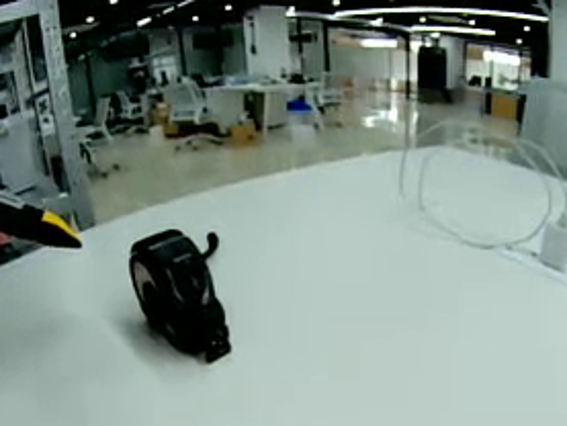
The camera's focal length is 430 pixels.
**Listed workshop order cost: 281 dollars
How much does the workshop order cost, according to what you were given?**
The workshop order costs 281 dollars.

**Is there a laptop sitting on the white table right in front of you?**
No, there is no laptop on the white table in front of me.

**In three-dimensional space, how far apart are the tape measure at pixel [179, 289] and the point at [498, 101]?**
632 cm

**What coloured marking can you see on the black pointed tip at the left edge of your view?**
The black tip has a yellow band on it.

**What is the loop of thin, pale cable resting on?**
The loop of pale cable is resting on the white table.

